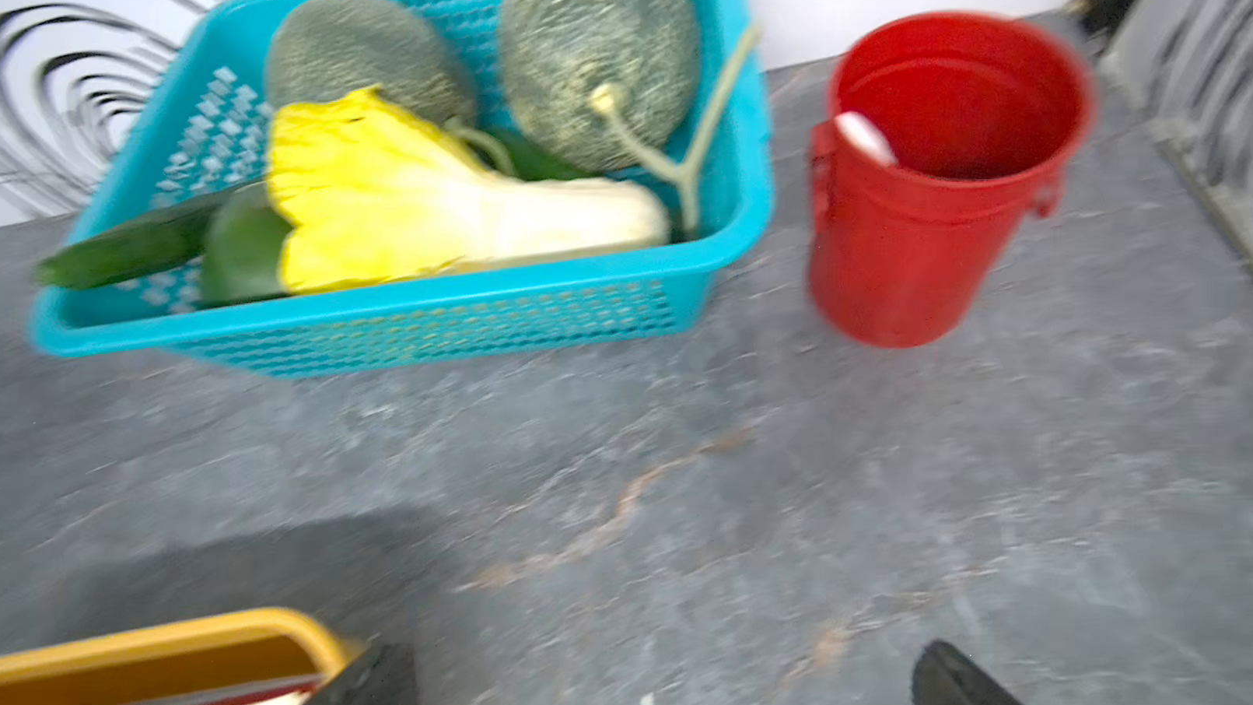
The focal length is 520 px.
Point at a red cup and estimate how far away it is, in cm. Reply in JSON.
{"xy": [915, 264], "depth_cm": 23.3}
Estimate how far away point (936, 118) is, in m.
0.263
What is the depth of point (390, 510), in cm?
29.5
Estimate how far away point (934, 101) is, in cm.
25.7
